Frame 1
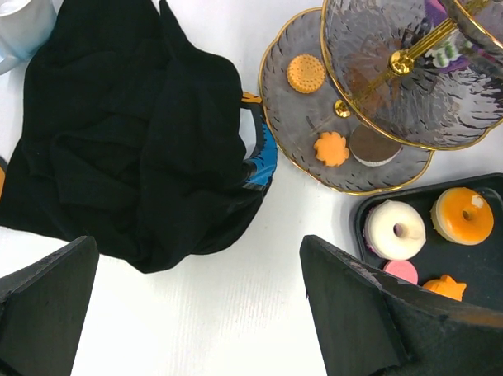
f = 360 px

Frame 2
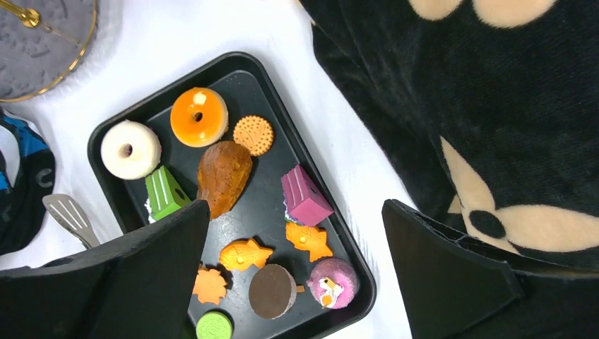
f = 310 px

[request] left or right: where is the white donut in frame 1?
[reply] Right.
